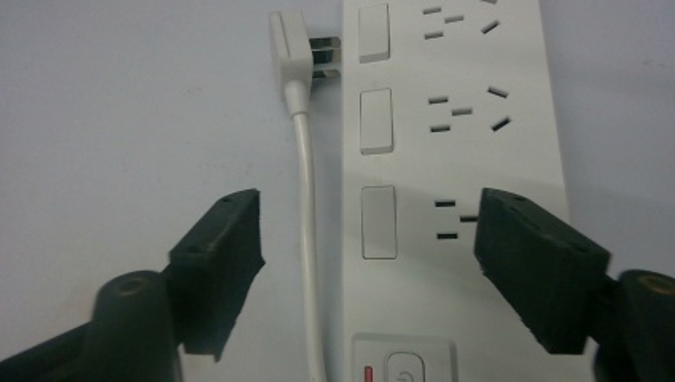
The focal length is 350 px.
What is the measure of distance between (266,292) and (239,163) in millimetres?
73

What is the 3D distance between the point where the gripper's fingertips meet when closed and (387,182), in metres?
0.04

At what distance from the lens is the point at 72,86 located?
24.9 centimetres

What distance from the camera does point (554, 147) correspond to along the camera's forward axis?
0.422ft

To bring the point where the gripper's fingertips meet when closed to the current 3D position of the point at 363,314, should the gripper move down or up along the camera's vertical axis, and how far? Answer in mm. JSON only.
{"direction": "down", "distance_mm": 42}

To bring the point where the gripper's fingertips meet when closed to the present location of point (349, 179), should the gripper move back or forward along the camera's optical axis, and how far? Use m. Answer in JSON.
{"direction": "forward", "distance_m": 0.036}

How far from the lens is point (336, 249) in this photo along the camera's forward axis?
16.9 centimetres

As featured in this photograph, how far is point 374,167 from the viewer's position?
14.6 cm

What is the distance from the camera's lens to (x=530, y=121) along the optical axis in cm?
13.3

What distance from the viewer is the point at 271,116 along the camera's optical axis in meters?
0.20

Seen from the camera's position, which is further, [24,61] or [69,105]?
[24,61]

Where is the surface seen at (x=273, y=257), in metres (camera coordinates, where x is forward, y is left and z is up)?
(0.178, 0.033, -0.034)

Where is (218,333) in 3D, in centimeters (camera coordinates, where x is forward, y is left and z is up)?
(7.1, 2.4, -3.0)

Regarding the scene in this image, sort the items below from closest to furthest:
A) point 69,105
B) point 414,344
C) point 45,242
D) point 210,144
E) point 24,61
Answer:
point 414,344
point 210,144
point 45,242
point 69,105
point 24,61

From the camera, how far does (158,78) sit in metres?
0.23

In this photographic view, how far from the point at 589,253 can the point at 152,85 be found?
24.8cm

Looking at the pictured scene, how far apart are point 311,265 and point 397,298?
0.04 meters

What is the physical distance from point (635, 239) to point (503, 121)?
0.07 meters

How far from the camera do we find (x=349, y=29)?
16.4cm

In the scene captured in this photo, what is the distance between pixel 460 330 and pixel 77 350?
0.374ft

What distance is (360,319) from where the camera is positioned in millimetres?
135

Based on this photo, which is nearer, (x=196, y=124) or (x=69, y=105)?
(x=196, y=124)

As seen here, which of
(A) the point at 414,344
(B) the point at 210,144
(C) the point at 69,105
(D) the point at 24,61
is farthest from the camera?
(D) the point at 24,61

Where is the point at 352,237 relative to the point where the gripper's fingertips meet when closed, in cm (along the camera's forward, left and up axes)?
(3.1, 0.2, -1.3)

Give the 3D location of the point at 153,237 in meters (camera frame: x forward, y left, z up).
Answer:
(0.201, 0.107, -0.028)

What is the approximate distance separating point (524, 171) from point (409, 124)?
0.156 feet

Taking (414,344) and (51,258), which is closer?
(414,344)
